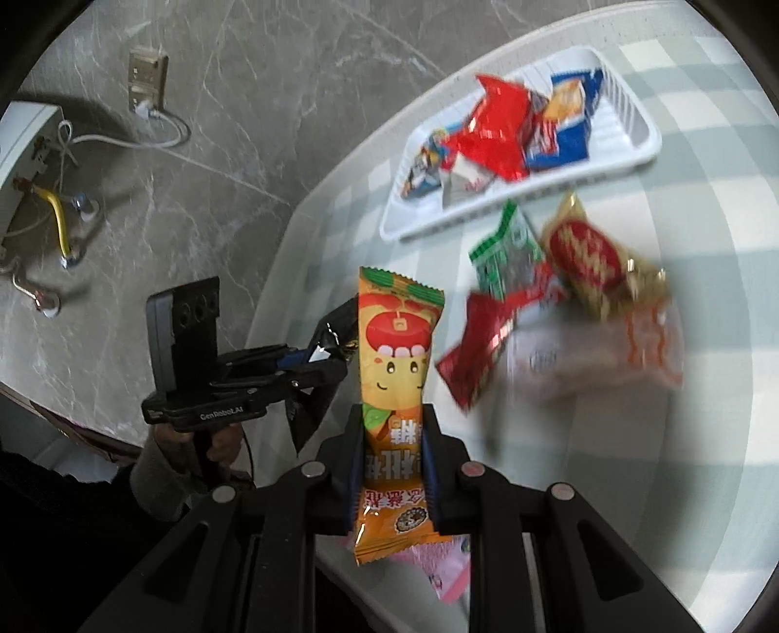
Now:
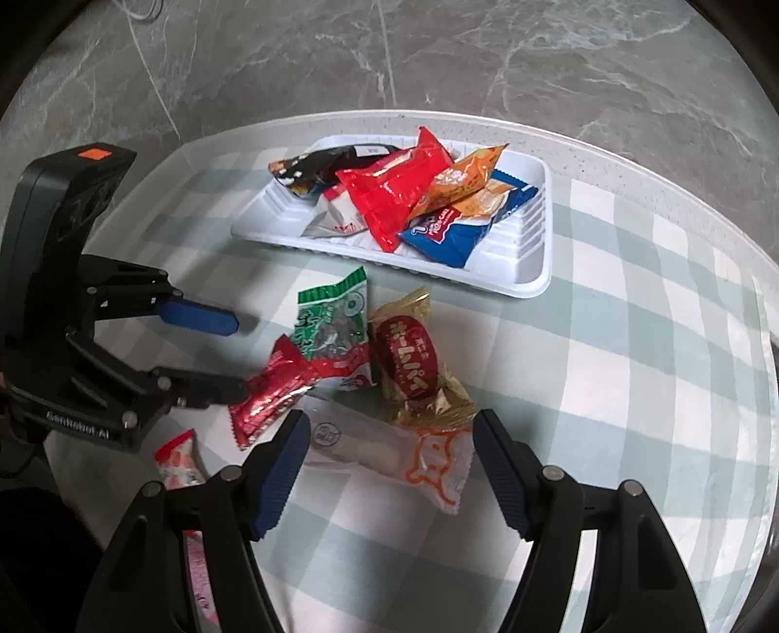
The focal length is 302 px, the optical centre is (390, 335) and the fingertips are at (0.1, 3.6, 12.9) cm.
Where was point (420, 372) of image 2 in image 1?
[602, 264]
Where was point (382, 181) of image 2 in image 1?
[479, 131]
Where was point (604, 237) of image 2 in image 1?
[679, 80]
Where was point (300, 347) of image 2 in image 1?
[491, 295]
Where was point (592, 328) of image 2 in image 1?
[720, 163]
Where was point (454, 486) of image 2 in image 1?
[675, 357]
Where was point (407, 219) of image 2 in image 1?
[521, 148]
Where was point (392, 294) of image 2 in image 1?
[547, 213]
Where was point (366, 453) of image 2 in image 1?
[585, 361]
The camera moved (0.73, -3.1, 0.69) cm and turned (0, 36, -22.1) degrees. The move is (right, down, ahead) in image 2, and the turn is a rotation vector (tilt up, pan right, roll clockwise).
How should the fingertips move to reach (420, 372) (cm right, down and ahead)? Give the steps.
Same point in image 1: (602, 264)
Lens distortion: large, but it has little effect on this depth
Without the rotation = (602, 264) rotated by (0, -36, 22.1) degrees = (397, 314)
Parallax in y = 314 - 372 = -58 px
Pixels from centre = 314 - 335 = -21 px
Depth = (focal length * move down - pixels from centre * move ahead) / parallax = (302 * (-3.1) - (-21) * 0.69) / (-58) = (-936.2 - (-14.49)) / (-58) = -921.71 / (-58) = 15.9 cm
Right of the camera = (x - centre x) * depth / focal length = (420 - 390) * 15.9 / 302 = 1.6 cm
Down from the camera = (y - centre y) * depth / focal length = (372 - 335) * 15.9 / 302 = 1.9 cm
Offset = (right, down, depth) - fingertips = (1.6, 1.9, 15.9) - (0.1, 3.6, 12.9) = (1.5, -1.7, 3.0) cm
If I closed now, would that point be between the fingertips? no
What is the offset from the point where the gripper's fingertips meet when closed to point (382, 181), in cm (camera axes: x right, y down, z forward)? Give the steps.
Same point in image 1: (479, 131)
Lens distortion: too large to triangulate
Depth ≈ 20.3 cm
Right of the camera ≈ -0.6 cm
Down from the camera ≈ -11.4 cm
Offset = (right, down, depth) - fingertips = (-0.6, -11.4, 20.3) - (0.1, 3.6, 12.9) = (-0.7, -15.0, 7.4) cm
If I closed now, would that point be between the fingertips? no
